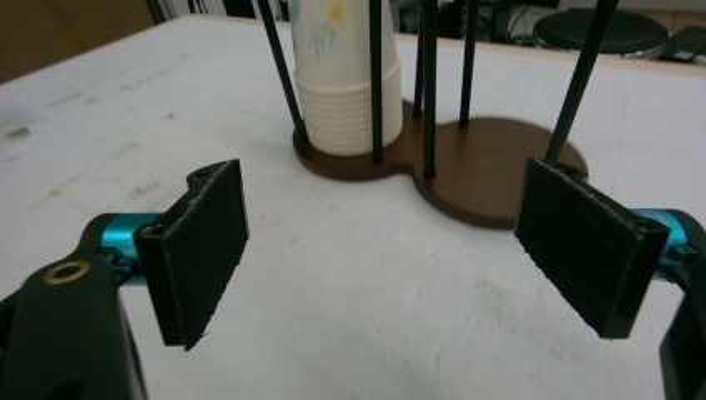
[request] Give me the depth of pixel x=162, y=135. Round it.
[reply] 33 centimeters
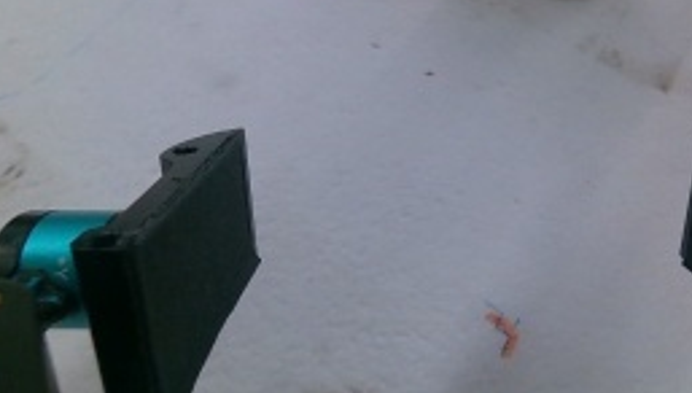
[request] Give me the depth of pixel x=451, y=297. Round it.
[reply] 15 centimeters
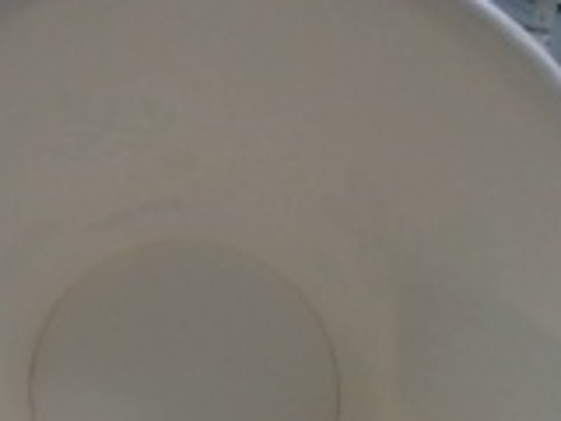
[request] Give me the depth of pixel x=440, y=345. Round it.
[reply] 10 centimeters
